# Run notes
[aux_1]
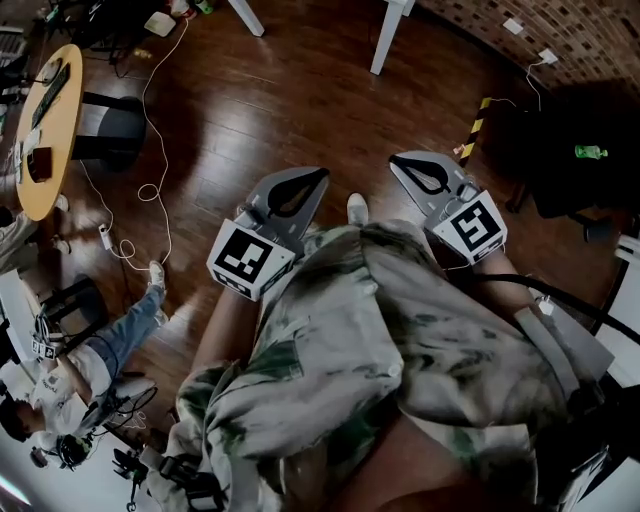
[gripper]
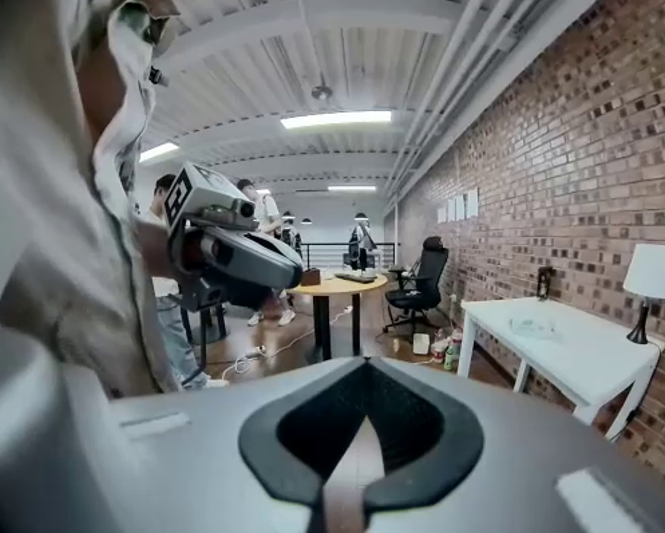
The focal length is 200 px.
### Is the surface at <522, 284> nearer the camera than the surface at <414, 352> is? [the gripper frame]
yes

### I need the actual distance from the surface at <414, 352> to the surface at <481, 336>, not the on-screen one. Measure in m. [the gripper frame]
0.67 metres

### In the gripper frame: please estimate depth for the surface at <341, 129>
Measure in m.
2.96 metres

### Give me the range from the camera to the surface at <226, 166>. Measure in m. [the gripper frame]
4.53 metres

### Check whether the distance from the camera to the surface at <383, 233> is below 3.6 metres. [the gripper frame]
no

